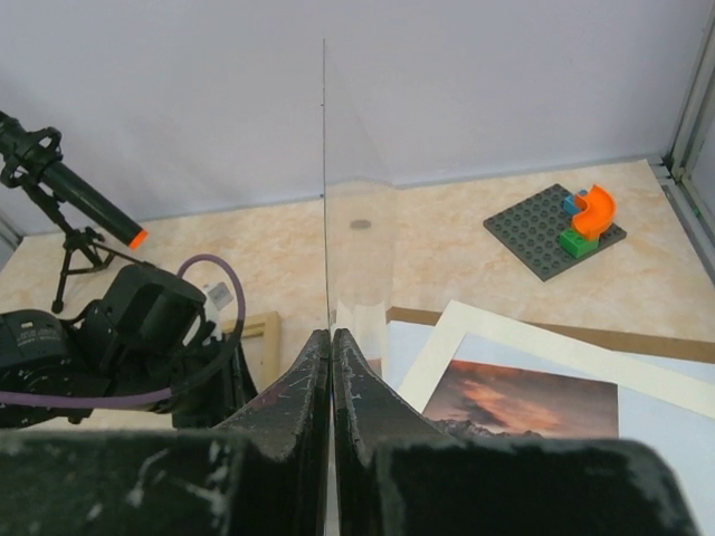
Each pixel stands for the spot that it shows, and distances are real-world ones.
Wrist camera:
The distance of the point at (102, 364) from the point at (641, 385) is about 50.3 cm.
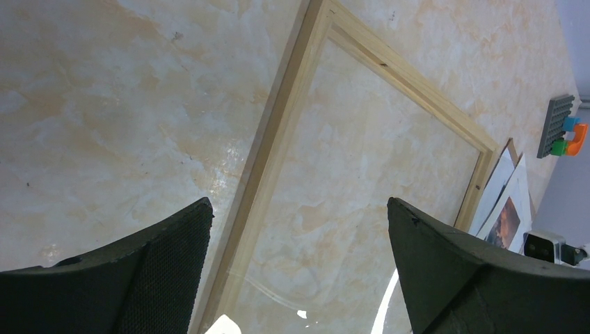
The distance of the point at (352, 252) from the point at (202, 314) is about 17.0 cm.
